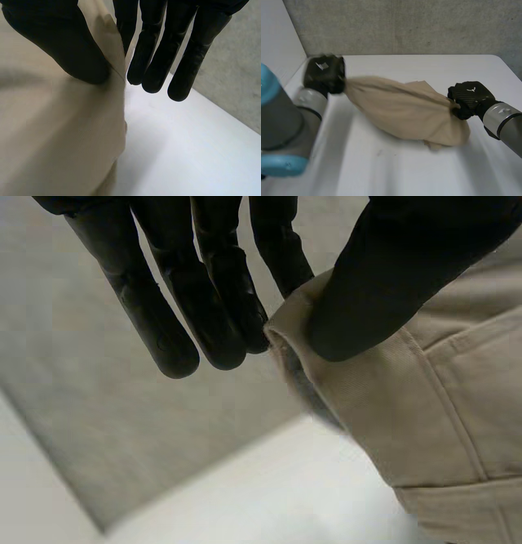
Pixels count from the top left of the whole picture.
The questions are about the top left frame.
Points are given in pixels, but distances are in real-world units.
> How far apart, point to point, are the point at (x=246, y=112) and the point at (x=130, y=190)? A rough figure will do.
0.54 m
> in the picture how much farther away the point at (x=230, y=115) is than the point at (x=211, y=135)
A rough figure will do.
0.16 m
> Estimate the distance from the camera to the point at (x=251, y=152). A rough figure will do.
0.46 m
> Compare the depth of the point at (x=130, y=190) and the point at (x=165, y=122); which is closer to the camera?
the point at (x=130, y=190)
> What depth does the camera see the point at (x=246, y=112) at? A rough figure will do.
0.58 m
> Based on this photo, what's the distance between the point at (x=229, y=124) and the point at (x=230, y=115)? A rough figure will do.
0.09 m
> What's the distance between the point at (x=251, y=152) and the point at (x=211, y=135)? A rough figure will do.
0.13 m
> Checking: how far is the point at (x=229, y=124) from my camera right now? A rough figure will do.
0.54 m
